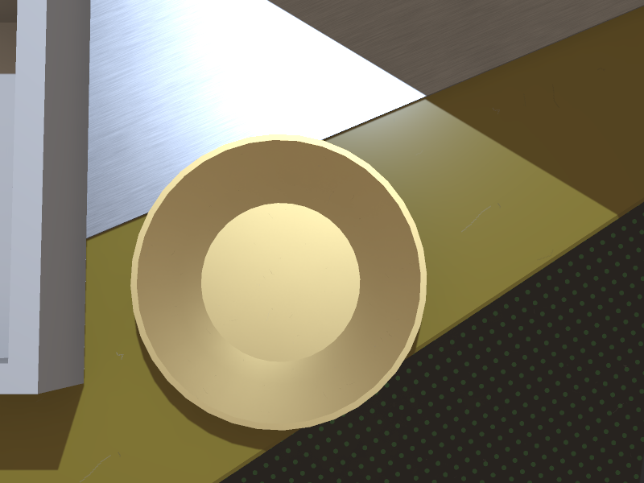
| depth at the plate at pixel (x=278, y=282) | 47.4 centimeters |
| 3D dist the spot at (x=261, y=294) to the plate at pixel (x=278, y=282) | 1.1 centimeters |
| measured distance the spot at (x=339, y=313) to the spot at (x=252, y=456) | 8.5 centimeters |
